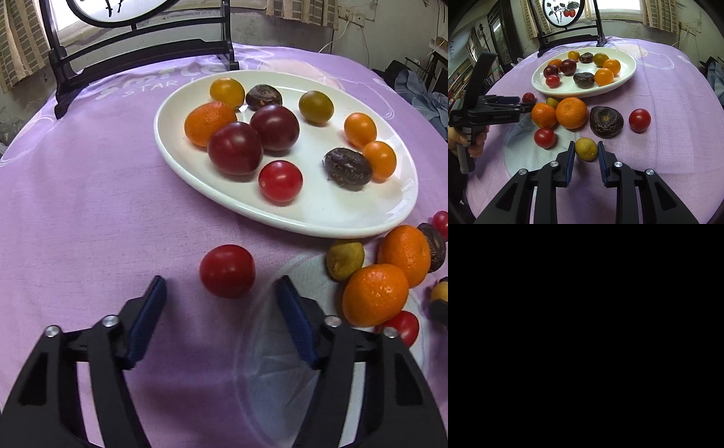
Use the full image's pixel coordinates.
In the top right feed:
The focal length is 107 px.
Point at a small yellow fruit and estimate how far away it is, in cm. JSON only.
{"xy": [586, 149], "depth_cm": 10.9}
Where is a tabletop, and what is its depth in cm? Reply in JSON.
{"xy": [672, 103], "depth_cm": 15.1}
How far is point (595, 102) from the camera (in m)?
0.19
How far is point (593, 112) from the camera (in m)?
0.14
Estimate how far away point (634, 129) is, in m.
0.13
